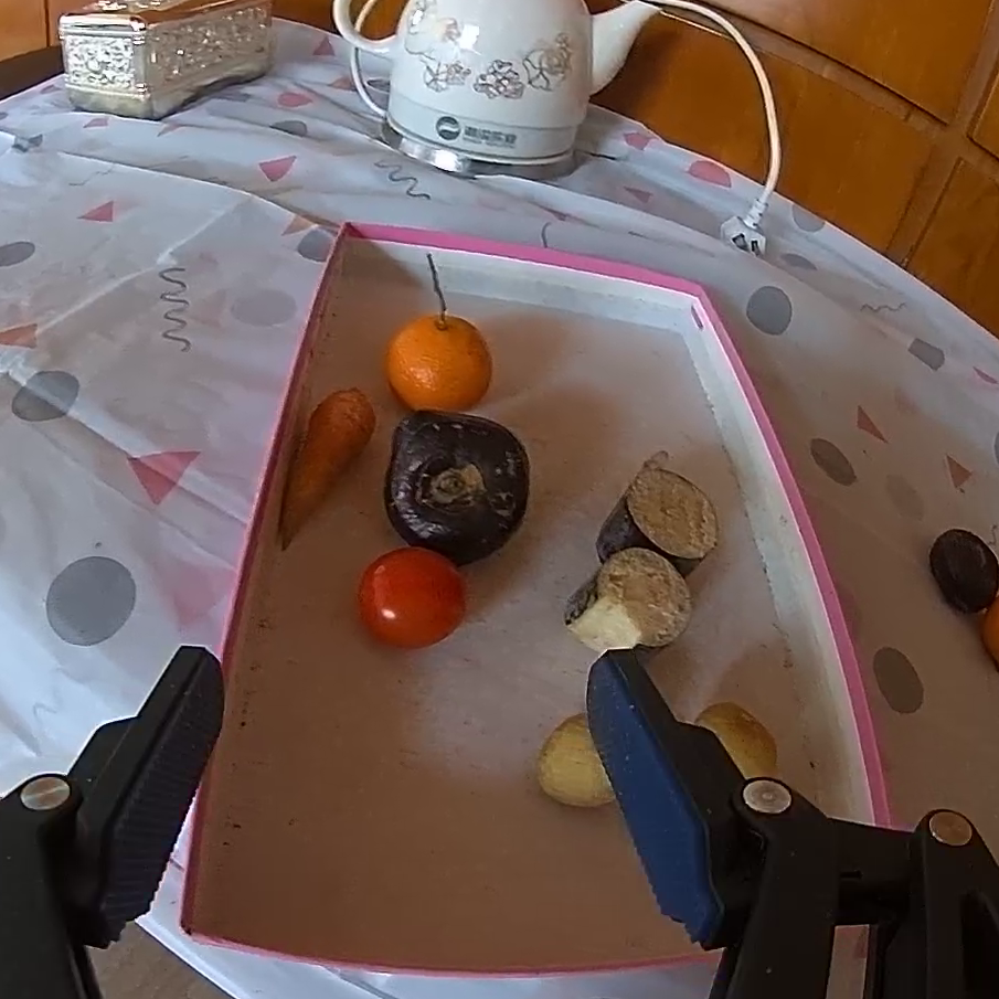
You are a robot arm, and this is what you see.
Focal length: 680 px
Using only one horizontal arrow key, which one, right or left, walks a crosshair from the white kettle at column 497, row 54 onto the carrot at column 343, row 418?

Left.

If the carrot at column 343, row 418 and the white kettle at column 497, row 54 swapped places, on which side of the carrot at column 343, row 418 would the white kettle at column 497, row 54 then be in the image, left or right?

Left.

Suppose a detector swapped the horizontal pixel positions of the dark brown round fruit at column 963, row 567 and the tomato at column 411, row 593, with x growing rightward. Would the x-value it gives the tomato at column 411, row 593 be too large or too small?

Too large.

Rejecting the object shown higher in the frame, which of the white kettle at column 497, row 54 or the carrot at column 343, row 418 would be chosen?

The carrot.

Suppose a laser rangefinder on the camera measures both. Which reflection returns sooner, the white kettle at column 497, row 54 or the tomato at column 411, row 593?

The tomato.

